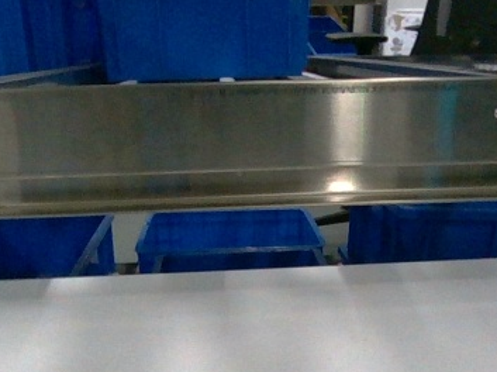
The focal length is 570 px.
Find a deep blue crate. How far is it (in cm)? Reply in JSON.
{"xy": [252, 41], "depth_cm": 87.1}
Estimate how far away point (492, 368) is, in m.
0.42
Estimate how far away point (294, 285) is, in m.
0.52
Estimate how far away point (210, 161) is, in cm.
45.1
